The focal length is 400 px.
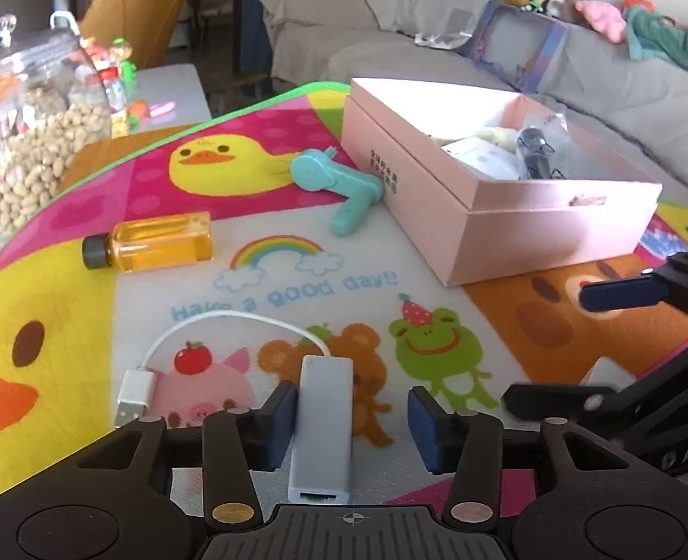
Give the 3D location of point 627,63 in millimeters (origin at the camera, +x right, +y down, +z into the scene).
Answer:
(779, -613, 799)

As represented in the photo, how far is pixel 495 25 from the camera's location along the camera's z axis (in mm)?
1198

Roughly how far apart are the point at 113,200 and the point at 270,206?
0.125 m

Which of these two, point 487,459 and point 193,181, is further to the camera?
point 193,181

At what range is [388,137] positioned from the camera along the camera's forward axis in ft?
0.875

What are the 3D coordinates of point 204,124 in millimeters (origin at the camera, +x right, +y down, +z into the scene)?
(-144, -162, 381)

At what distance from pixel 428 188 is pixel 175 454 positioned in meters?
0.194

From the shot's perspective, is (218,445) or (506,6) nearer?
(218,445)

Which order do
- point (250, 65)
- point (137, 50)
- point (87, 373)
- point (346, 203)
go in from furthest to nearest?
point (250, 65) → point (137, 50) → point (346, 203) → point (87, 373)

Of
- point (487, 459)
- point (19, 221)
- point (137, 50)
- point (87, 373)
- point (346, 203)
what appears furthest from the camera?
point (137, 50)

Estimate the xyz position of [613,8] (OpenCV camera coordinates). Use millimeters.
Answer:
(805, -835, 807)

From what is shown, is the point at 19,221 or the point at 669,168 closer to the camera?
the point at 19,221

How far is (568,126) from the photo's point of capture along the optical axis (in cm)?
32.4

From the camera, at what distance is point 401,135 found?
0.251 m

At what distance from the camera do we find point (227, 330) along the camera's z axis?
0.628 ft

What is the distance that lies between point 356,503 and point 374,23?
7.036ft

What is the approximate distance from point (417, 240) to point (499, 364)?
95mm

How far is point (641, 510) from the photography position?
0.046 meters

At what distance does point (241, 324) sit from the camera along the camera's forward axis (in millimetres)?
195

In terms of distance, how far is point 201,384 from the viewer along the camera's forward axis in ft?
0.549

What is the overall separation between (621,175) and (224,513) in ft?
1.178

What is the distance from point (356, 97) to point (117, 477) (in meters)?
0.321

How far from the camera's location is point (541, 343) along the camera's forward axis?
0.203 m
